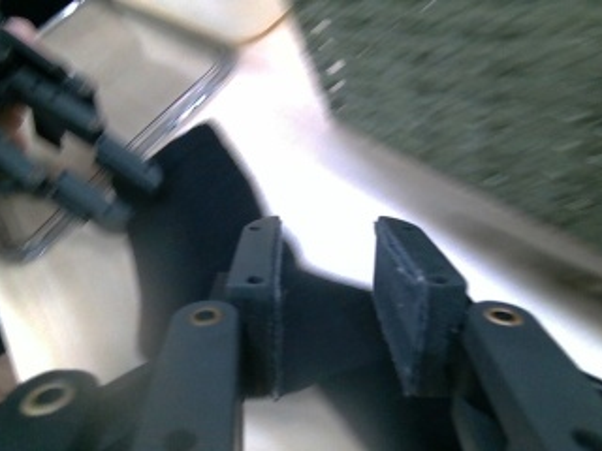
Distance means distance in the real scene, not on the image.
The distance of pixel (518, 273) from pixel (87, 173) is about 0.25m.
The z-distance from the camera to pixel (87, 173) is 0.27m.
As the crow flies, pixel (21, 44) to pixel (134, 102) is 0.09m.
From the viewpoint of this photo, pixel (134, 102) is 0.29m away.
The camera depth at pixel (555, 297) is 0.13m.
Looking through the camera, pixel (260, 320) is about 0.07m away.
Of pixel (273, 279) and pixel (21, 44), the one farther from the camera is pixel (21, 44).
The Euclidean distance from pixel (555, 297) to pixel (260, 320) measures 0.11m.
